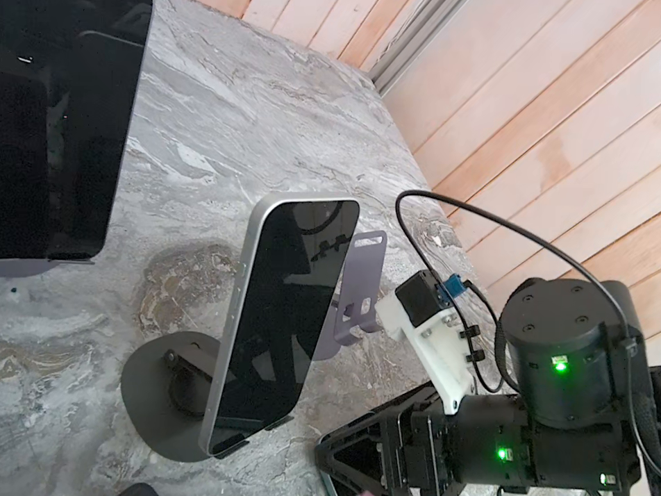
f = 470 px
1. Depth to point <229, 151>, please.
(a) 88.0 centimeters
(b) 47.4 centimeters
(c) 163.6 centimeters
b
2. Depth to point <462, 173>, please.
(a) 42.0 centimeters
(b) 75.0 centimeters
b
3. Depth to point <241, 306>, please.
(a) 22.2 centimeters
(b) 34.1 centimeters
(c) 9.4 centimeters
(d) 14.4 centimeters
a
